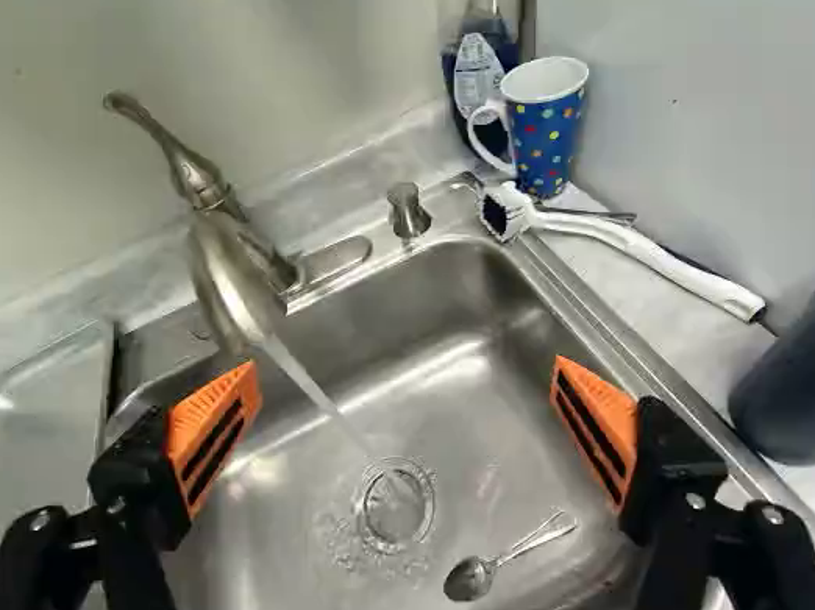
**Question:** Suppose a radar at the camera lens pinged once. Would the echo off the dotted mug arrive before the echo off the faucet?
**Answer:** no

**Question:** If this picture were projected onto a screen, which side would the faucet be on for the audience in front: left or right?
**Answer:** left

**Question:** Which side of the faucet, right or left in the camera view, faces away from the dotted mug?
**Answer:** left

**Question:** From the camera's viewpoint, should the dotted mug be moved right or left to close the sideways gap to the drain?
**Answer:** left

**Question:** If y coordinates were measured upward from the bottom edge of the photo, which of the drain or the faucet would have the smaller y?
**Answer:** the drain

